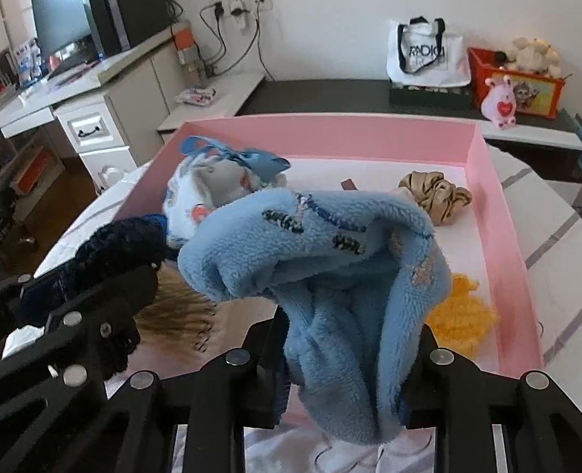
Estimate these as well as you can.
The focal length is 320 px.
- sensor-to-white striped cloth seen at 575,276 distance: 6.9 in
- the beige satin scrunchie seen at 437,191 distance from lens: 8.5 in
- direct distance the white striped cloth seen at 575,276–the pink box seen at 502,240: 3.3 in
- camera-to-white tote bag seen at 424,55 distance: 35.0 in
- the beige satin scrunchie seen at 437,191 distance from the red toy crate seen at 518,87: 38.9 in
- camera-to-pixel 459,204 distance: 8.8 in
- larger camera distance the red toy crate seen at 518,87 or the light blue fleece hat seen at 336,276: The red toy crate
